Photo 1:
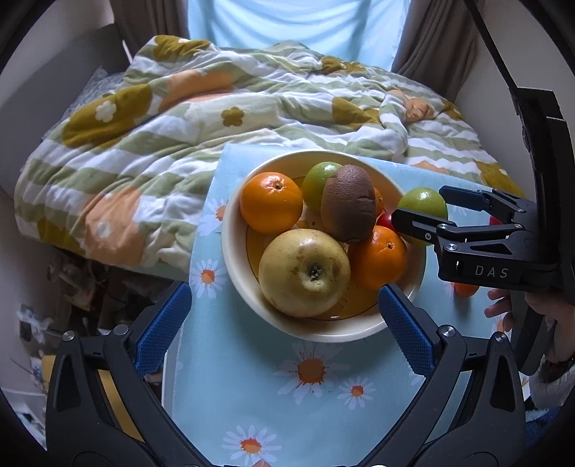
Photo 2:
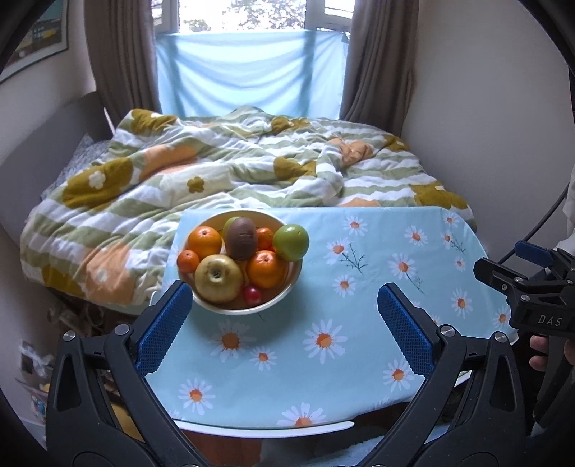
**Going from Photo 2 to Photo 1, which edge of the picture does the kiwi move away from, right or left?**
left

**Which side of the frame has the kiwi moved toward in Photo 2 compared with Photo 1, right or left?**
left

